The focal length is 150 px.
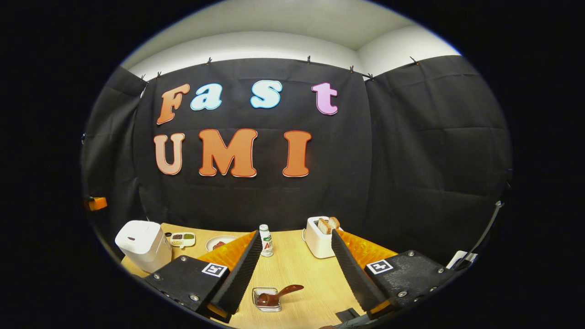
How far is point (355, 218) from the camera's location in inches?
39.96

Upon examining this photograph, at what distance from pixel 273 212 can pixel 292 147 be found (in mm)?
472

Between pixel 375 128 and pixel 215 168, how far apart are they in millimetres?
1176

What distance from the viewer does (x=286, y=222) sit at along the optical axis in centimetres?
90.8

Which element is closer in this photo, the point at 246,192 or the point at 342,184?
the point at 246,192

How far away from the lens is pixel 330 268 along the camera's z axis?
44.8 cm

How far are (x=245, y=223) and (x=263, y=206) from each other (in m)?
0.185

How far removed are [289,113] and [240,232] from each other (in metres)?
0.887

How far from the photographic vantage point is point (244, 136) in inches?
31.97

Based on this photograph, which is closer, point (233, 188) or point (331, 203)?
point (233, 188)

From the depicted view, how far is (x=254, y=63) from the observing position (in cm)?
78.3

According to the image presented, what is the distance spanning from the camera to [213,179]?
793mm

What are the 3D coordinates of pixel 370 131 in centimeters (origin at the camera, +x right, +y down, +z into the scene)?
(59.8, -32.2, 100.6)

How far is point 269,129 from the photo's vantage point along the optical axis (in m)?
0.844

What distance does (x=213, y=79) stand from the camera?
0.735 metres

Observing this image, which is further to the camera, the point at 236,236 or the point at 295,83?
the point at 295,83

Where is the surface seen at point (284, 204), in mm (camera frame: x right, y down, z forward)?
(-60, 261, 894)

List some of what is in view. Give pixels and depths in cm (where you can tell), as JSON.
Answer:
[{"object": "desk", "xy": [297, 269], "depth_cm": 45.7}, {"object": "chopstick holder", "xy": [266, 299]}, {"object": "plate", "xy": [218, 242], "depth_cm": 61.3}]
